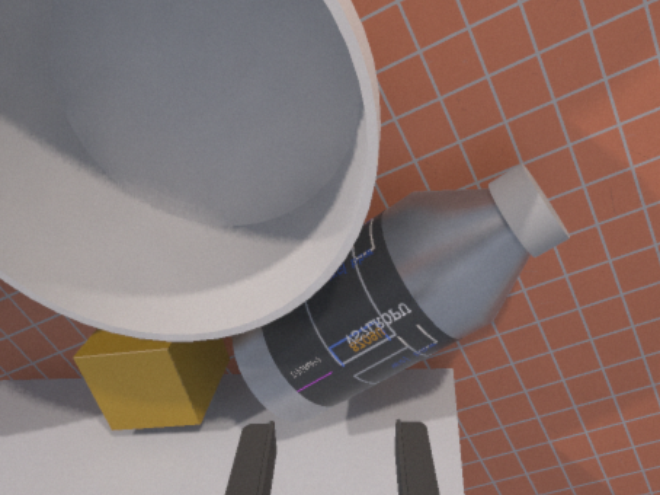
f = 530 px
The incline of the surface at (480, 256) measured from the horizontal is 33 deg.
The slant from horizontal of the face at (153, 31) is 0 deg.
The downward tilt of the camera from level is 59 deg.
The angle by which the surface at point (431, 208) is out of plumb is 14 deg.
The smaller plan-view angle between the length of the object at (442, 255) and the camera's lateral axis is 40 deg.
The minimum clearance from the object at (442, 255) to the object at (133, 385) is 2.5 centimetres.
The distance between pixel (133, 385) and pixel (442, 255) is 13.9 centimetres.
